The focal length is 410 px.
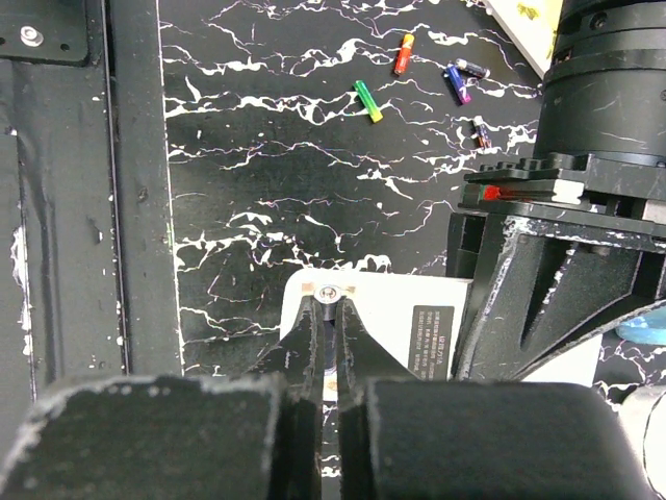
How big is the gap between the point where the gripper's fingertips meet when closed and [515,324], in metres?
0.07

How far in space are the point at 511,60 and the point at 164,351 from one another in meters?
0.50

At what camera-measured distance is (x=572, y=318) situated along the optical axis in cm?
15.5

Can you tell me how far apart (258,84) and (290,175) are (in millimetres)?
87

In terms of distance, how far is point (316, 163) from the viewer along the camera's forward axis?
39.0 centimetres

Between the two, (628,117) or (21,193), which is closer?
(628,117)

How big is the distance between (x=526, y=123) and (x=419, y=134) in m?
0.15

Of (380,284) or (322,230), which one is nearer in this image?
(380,284)

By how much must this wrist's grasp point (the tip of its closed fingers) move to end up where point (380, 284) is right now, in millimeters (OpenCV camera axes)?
(19, -7, 14)

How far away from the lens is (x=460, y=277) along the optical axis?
18.2 cm

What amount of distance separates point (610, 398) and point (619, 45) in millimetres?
527

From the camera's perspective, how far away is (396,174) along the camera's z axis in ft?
1.38

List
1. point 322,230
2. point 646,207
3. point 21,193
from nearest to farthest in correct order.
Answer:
1. point 646,207
2. point 21,193
3. point 322,230

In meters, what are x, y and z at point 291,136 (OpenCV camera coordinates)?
(-0.042, -0.110, 0.382)

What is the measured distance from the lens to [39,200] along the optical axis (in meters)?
0.30

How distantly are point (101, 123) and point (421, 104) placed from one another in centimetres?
30.7

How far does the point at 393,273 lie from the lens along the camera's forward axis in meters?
0.41

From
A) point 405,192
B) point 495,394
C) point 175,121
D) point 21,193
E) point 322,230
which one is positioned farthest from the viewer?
point 405,192

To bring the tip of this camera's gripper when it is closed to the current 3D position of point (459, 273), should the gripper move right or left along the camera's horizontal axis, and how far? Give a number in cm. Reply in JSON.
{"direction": "right", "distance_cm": 5.6}

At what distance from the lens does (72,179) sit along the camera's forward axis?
0.31 metres

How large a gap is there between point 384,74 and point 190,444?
17.47 inches

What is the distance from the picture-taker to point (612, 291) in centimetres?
15.4

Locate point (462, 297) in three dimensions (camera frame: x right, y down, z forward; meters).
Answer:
(0.050, 0.017, 0.164)

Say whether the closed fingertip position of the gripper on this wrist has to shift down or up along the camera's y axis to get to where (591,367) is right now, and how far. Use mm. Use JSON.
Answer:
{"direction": "down", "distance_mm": 28}

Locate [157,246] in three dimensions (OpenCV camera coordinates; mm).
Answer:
(-150, -7, 339)

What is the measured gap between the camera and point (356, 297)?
16.4 cm
